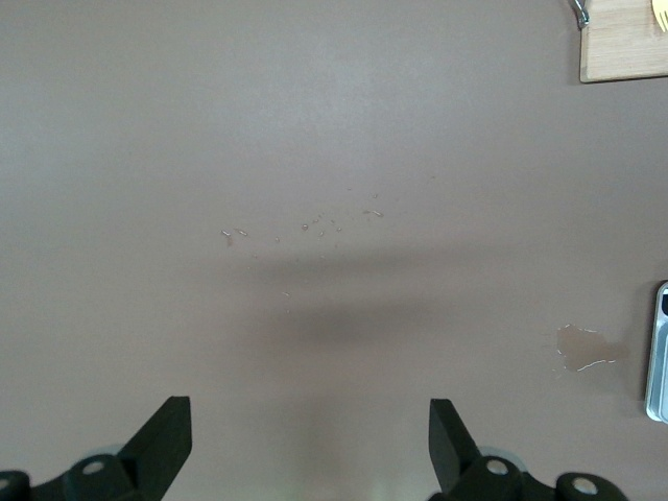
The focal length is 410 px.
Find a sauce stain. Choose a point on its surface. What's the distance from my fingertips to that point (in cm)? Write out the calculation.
Where the fingertips would meet: at (311, 407), depth ≈ 16.4 cm
Sauce stain: at (582, 349), depth ≈ 55.7 cm
Ahead = object depth - fingertip depth = 55.7 - 16.4 = 39.3 cm
Right of the fingertips ≈ 35.1 cm
Down from the fingertips ≈ 6.9 cm
Straight-line distance = √(ahead² + right² + down²) = √(39.3² + 35.1² + 6.9²) = 53.1 cm
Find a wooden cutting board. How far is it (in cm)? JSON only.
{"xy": [624, 44], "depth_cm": 47.0}
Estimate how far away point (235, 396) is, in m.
0.593
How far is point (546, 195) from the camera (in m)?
0.515
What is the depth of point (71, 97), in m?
0.513
